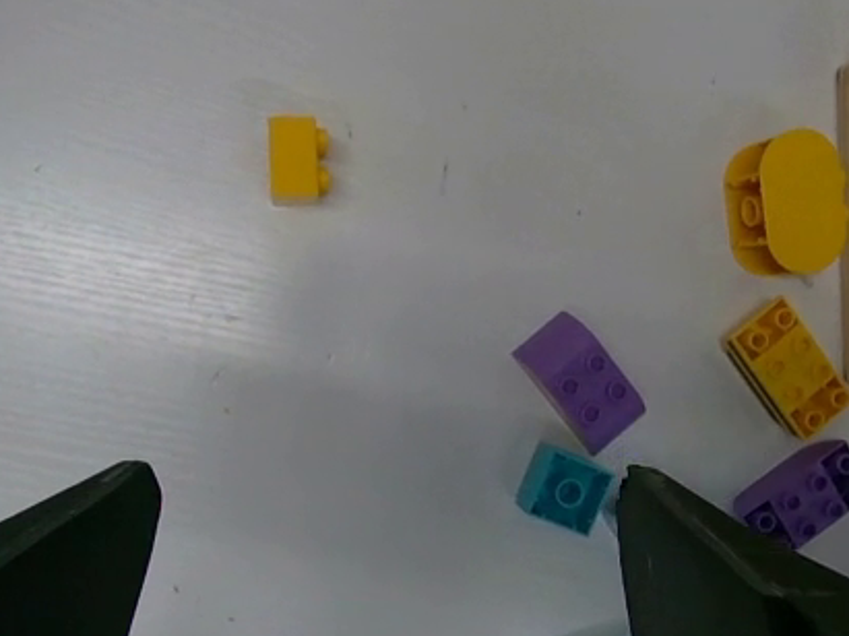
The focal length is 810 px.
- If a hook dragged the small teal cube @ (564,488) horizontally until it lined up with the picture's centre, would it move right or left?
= left
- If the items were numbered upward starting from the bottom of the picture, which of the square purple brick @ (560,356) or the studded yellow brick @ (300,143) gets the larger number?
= the studded yellow brick
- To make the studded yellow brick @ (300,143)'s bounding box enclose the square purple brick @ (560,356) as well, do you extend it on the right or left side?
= right
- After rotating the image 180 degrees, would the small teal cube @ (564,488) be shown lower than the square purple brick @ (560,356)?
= no
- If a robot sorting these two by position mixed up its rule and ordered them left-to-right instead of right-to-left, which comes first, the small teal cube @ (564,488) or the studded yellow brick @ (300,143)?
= the studded yellow brick
